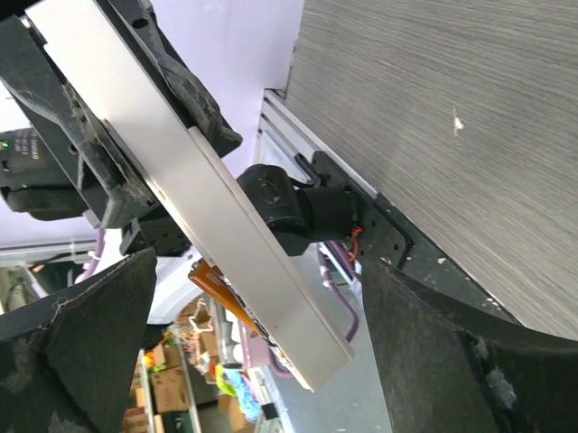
what is distance of the surface at <340, 287> to the camera
Tell me briefly.
498 mm from the camera.

If I'm looking through this camera, how far away is the surface at <457, 407>? Tell me briefly.
Approximately 78 mm.

Quick one: depth of the surface at <221, 254>? Tell me briefly.
125 mm, roughly.

